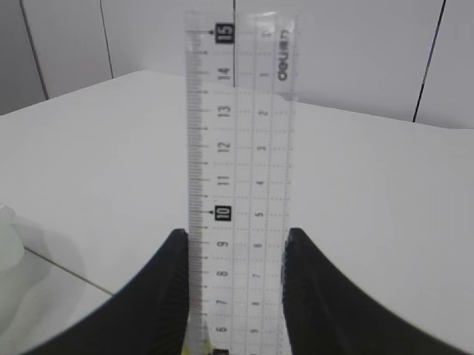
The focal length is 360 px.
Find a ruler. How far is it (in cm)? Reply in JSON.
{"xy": [241, 55], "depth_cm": 10.1}
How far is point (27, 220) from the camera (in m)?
0.43
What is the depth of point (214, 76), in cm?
10.3
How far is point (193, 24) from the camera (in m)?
0.10
